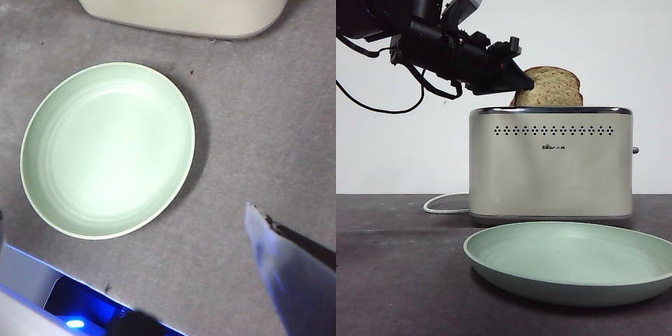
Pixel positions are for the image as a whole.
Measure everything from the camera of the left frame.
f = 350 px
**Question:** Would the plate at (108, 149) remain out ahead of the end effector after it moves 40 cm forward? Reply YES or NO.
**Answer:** NO

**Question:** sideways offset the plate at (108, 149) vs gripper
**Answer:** left: 2.3 cm

